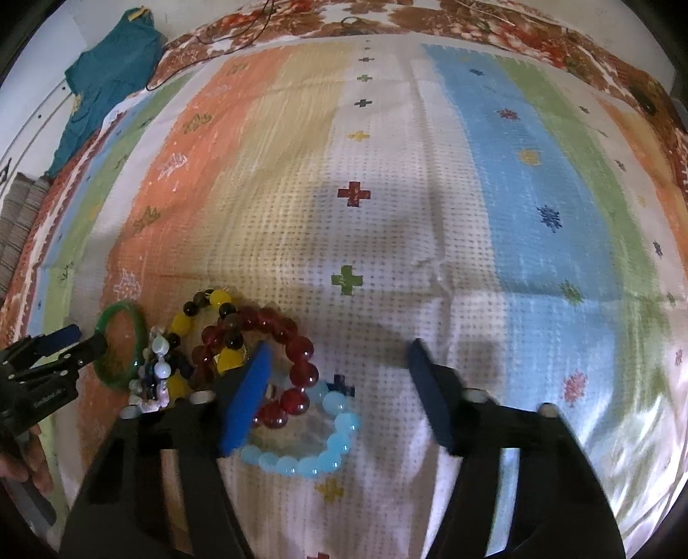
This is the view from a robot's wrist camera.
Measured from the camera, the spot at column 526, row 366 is 0.112 metres away.
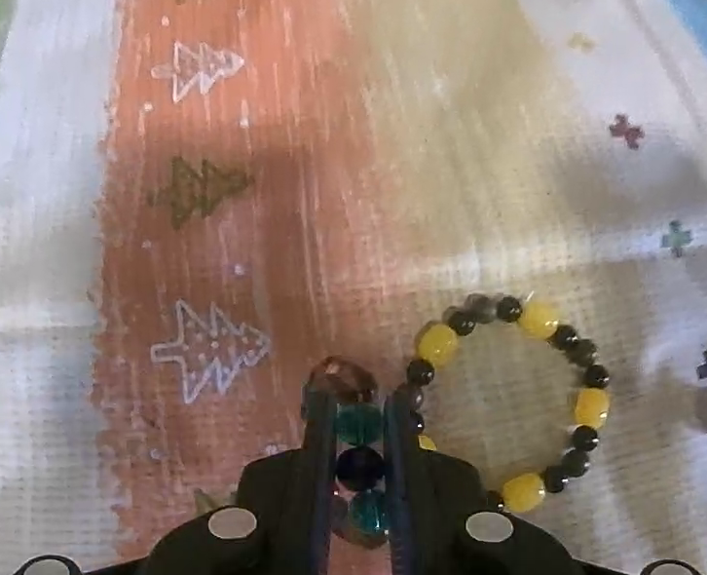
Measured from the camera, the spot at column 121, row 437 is 0.189 metres away.
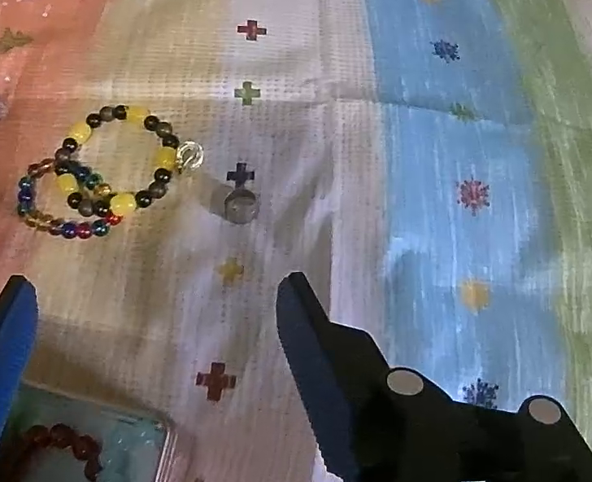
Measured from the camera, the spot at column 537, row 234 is 0.284 metres away.
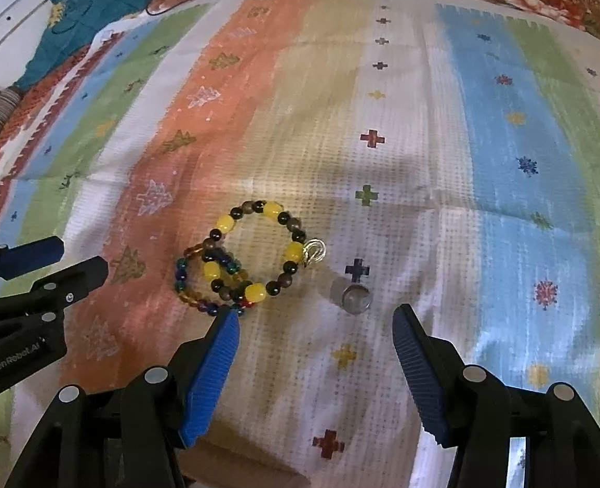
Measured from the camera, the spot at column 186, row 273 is 0.234 metres away.
